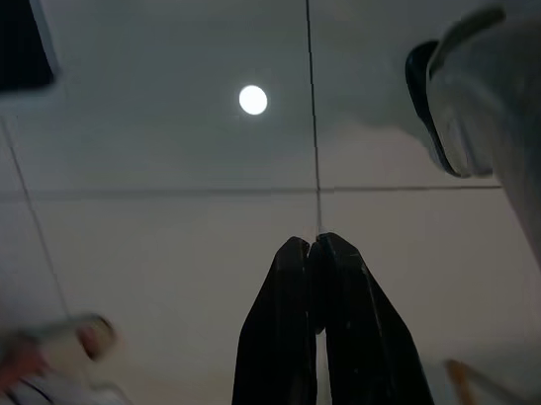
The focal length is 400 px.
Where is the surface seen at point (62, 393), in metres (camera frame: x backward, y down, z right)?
(-0.958, 0.449, -0.487)

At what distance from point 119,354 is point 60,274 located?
0.21m

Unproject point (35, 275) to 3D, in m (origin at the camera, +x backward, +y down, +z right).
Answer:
(-0.865, 0.155, -0.501)

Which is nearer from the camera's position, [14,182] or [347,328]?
[347,328]

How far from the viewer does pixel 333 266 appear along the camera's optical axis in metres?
0.08

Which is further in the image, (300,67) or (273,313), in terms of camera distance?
(300,67)

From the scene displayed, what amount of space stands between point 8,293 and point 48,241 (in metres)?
0.18

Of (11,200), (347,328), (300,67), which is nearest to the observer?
(347,328)

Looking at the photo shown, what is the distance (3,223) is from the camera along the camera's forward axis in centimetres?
84.1

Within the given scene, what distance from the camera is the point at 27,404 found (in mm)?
992

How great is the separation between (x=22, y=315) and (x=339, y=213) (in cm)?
74.3

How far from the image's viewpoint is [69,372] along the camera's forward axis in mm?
881

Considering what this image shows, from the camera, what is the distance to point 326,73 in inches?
23.38

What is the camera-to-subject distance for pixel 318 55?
58.5 cm

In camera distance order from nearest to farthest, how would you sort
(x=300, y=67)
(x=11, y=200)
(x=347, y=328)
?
1. (x=347, y=328)
2. (x=300, y=67)
3. (x=11, y=200)

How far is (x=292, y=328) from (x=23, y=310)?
3.331 ft

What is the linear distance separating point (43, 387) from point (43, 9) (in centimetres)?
83.3

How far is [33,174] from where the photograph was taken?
2.598 ft

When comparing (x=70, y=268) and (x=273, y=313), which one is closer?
(x=273, y=313)

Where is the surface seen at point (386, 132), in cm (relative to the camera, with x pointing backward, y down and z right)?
(-61.2, -10.6, 17.7)

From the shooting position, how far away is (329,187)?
0.66 m

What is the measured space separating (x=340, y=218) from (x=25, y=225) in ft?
2.11

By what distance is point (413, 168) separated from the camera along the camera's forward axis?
2.047 ft
